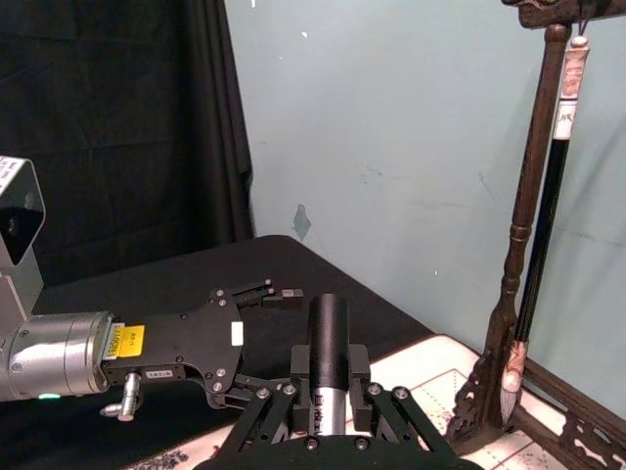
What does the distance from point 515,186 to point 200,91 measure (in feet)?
2.304

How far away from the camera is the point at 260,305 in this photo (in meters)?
0.323

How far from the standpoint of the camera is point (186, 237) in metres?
0.969

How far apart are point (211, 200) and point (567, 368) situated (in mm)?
766

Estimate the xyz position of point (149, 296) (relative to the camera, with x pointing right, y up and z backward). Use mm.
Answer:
(-254, -96, -604)

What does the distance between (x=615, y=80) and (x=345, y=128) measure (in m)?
0.339

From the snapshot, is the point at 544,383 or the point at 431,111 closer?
the point at 544,383

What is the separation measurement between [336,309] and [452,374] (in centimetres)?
30.4

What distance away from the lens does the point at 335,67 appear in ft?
1.817

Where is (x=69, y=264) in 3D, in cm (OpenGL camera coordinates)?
(-51.6, -6.4, -81.9)

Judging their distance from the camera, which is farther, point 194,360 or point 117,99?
point 117,99

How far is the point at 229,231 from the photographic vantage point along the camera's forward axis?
0.951 metres

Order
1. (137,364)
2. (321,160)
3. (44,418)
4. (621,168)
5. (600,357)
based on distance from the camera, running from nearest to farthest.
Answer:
(137,364) < (621,168) < (600,357) < (44,418) < (321,160)

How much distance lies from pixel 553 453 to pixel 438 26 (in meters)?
0.394

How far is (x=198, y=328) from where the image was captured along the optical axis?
28.4cm

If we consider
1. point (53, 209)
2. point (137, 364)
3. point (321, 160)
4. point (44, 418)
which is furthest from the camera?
point (53, 209)

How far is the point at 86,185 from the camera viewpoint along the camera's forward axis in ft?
2.613

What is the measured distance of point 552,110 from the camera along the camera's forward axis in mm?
222

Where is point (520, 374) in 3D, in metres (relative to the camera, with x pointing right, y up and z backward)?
(0.148, -0.098, -0.268)

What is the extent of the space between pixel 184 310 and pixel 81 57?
545 millimetres

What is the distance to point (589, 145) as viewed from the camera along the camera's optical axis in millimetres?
303

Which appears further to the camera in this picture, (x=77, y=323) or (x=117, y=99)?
(x=117, y=99)

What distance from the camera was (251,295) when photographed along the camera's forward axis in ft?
1.035
